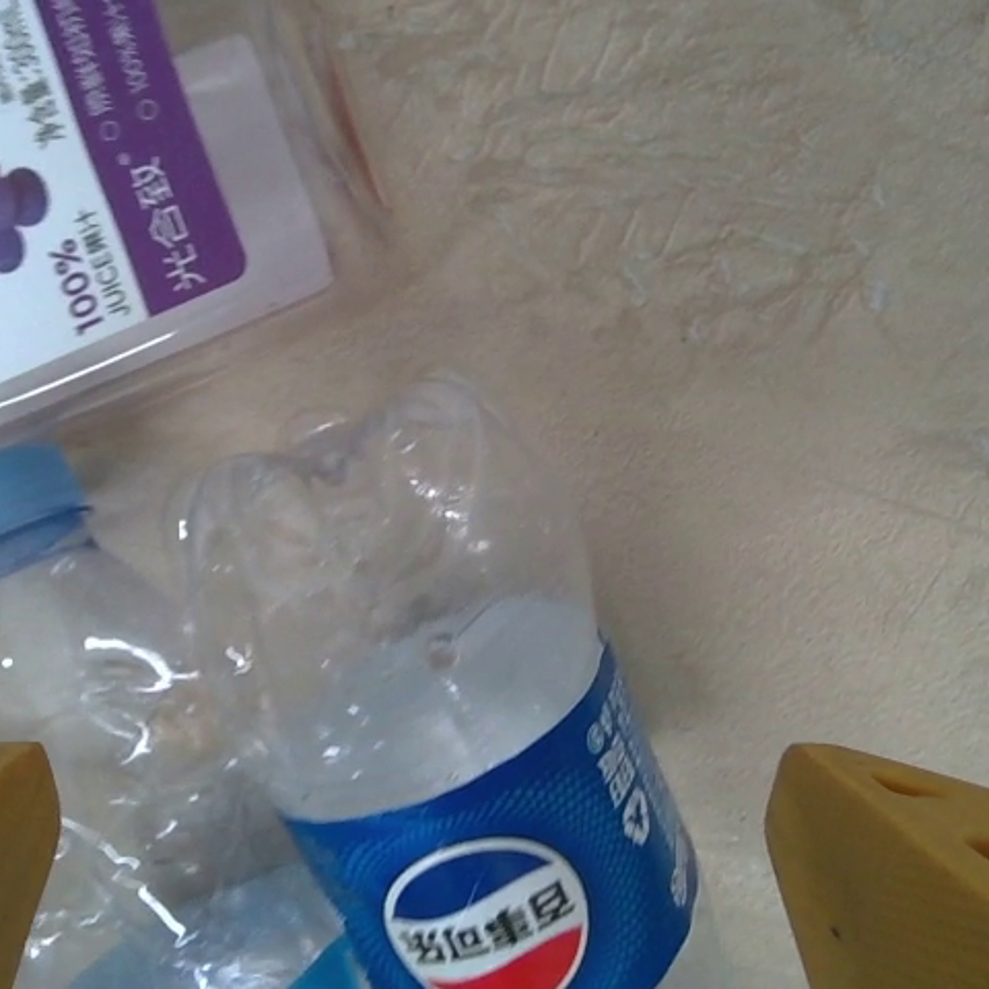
Rotate this image 180 degrees: would the grape-label bottle near (1, 227) then appear lower than the blue-capped bottle near (19, 619)? Yes.
Which is safer from a crop that removes the top part of the photo, the blue-capped bottle near (19, 619) or the grape-label bottle near (1, 227)? The blue-capped bottle.
